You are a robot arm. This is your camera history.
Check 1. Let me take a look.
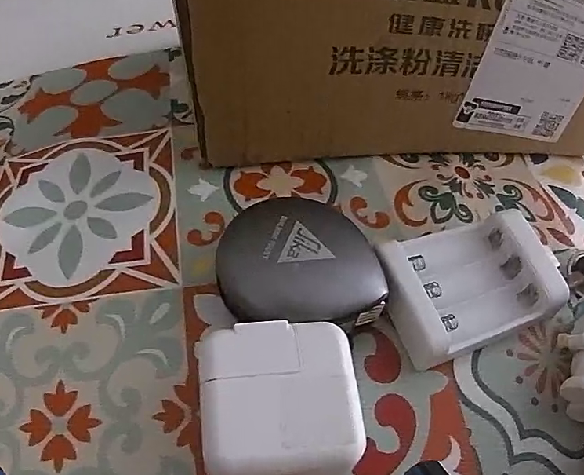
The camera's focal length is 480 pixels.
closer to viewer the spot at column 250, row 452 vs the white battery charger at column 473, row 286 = spot at column 250, row 452
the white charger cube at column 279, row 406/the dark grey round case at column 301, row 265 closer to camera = white charger cube
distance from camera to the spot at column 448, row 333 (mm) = 167
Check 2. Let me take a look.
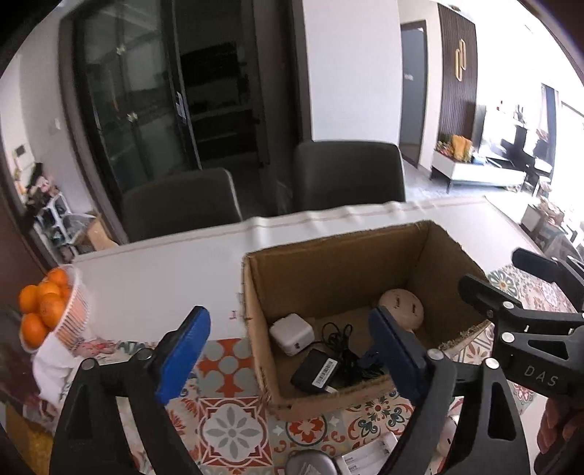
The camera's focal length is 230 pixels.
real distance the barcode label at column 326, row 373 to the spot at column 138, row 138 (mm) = 1600
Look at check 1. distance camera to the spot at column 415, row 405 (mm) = 157
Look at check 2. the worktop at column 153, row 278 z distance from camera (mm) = 421
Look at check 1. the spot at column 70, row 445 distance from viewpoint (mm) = 137
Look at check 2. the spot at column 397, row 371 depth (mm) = 74
